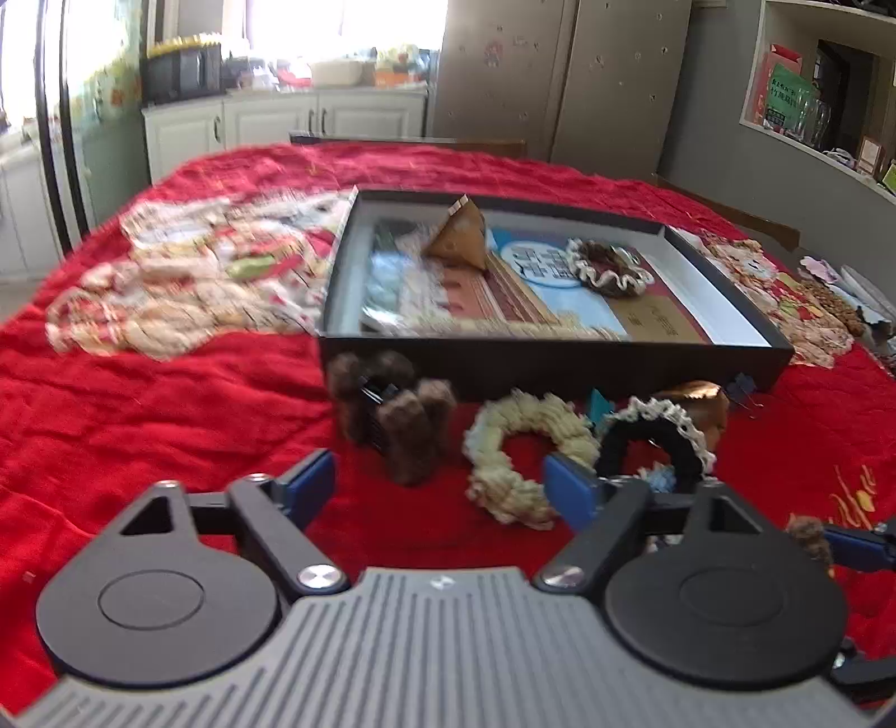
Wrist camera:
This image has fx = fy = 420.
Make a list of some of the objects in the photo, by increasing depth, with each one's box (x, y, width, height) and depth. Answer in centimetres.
- cream scrunchie: [463, 389, 136, 141], 15.3 cm
- brown fuzzy scrunchie: [326, 351, 130, 133], 16.2 cm
- black rectangular tray: [319, 190, 475, 212], 19.6 cm
- floral placemat: [46, 190, 303, 170], 27.9 cm
- brown triangular pouch: [422, 195, 65, 76], 29.7 cm
- brown and white scrunchie: [565, 239, 89, 58], 29.8 cm
- gray refrigerator: [431, 0, 260, 179], 118.6 cm
- black microwave: [142, 43, 81, 62], 125.8 cm
- white cabinet: [144, 99, 81, 84], 143.4 cm
- white cabinet: [224, 93, 94, 55], 147.8 cm
- white cabinet: [316, 90, 109, 49], 152.9 cm

